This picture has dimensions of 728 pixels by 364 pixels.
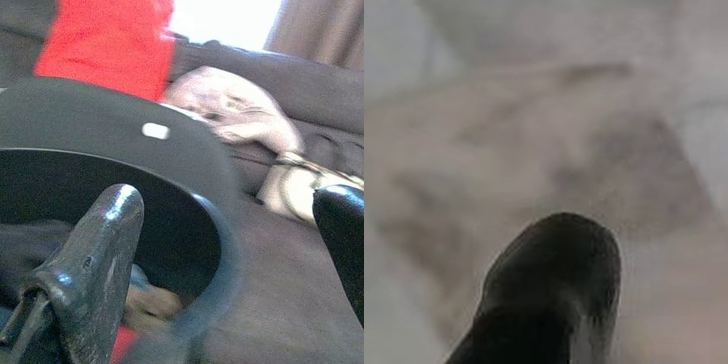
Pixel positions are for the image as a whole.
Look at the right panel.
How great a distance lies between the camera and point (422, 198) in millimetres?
788

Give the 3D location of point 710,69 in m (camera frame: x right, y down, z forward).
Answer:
(0.143, -0.099, 0.648)

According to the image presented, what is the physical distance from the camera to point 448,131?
0.765m

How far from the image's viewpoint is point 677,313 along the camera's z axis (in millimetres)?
675

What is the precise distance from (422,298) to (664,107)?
0.324 metres

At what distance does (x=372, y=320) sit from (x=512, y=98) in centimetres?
29.4

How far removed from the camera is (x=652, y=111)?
672 mm

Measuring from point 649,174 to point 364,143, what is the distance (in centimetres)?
30.6

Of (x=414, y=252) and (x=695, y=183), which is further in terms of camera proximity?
(x=414, y=252)

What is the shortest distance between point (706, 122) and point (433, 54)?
10.89 inches

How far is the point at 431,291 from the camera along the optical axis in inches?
31.36

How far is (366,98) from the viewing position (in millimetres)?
811

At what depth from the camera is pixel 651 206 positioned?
2.227 ft

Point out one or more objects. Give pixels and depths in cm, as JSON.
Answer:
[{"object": "marble floor", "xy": [488, 26], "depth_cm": 73.5}]

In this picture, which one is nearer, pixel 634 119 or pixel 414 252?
pixel 634 119

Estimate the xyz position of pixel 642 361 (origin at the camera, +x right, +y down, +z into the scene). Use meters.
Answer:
(0.089, 0.168, 0.693)

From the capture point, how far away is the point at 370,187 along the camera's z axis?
32.32 inches
